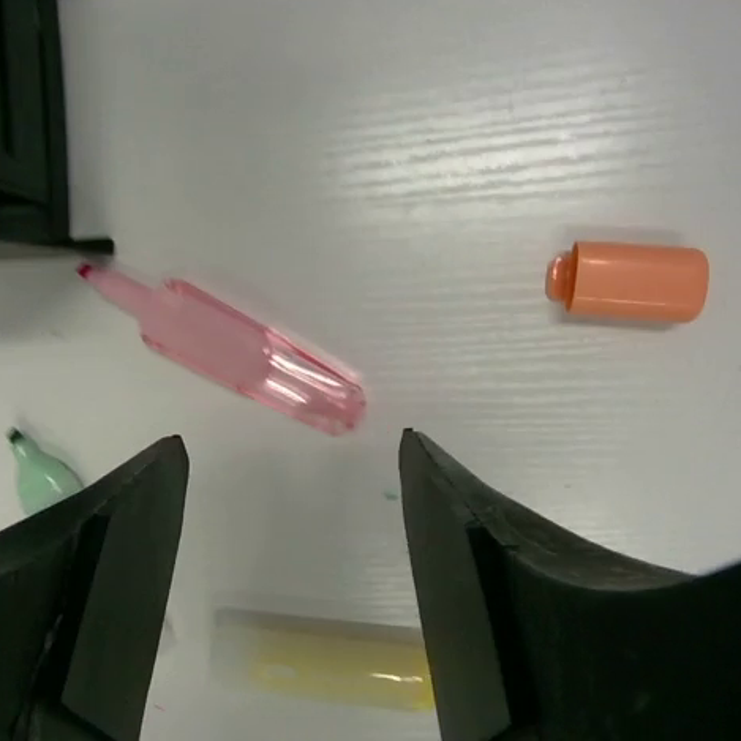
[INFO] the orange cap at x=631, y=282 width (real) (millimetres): 25
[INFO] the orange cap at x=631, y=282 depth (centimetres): 19.4
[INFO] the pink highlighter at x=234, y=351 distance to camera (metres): 0.229
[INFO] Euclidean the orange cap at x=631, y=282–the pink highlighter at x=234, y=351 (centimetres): 13.5
